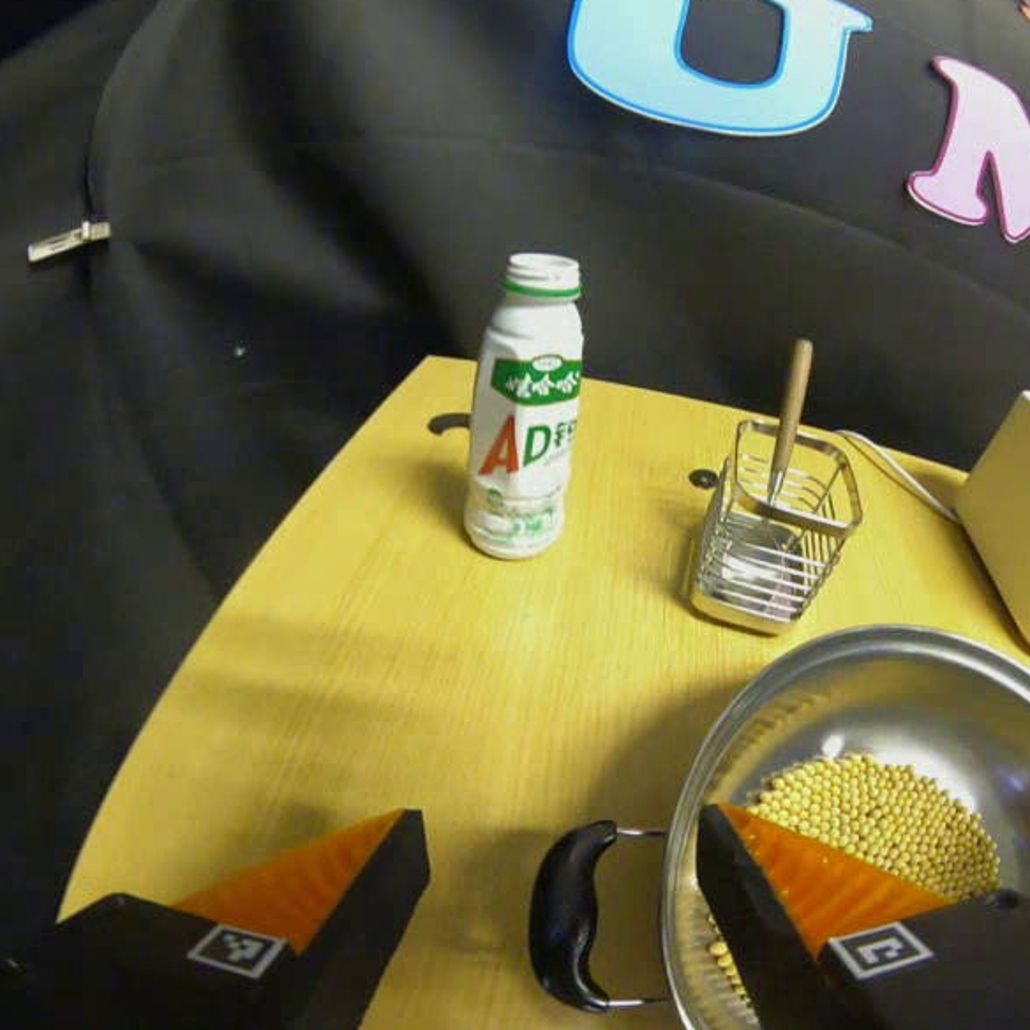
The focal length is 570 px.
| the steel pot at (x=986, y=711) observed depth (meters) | 0.253 |
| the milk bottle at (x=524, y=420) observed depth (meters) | 0.281 |
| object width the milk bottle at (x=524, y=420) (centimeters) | 5.5 |
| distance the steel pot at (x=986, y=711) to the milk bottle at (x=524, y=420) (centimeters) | 31.7 |
